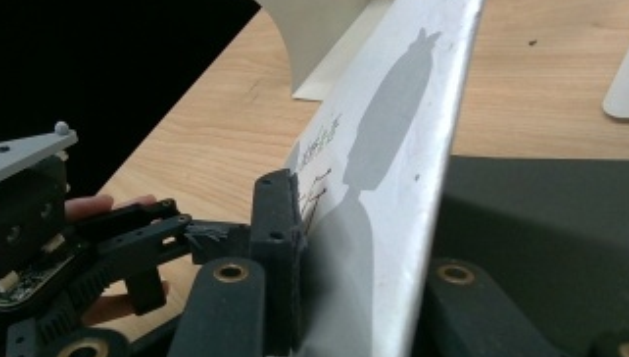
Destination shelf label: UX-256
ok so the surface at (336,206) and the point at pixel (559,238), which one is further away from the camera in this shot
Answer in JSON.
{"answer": "point at pixel (559,238)"}
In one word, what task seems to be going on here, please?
Grasping
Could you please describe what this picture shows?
A black gripper is around a pale, flat item with a grey silhouette and dark markings on it, above a light wooden surface, with part of a hand visible at the left.
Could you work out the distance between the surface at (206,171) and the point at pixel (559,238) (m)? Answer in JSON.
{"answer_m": 0.282}
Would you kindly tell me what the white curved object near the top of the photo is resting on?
It is resting on the light wood-grain surface.
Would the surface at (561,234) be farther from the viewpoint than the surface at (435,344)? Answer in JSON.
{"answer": true}
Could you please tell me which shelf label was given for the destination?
Shelf label UX-256
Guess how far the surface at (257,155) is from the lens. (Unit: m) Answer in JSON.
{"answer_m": 0.342}
